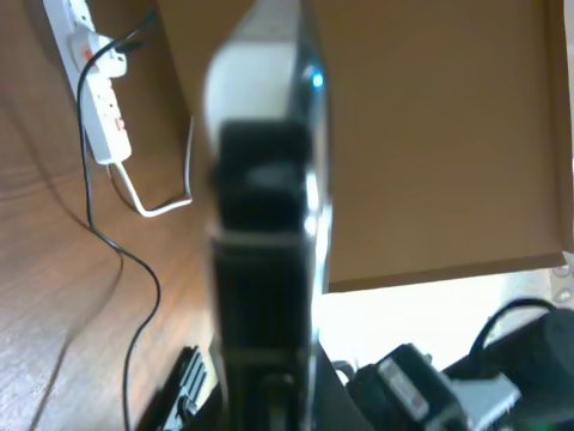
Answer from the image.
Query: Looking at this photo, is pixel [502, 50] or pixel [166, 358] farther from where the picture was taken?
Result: pixel [502, 50]
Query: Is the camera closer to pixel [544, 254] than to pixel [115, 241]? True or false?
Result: false
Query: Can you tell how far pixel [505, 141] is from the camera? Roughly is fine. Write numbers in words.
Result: seventy-seven centimetres
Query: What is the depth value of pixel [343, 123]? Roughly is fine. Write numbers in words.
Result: eighty centimetres
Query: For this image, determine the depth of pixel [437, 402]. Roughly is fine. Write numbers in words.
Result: twenty centimetres
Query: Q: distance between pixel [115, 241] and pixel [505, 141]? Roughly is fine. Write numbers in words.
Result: seventy-three centimetres
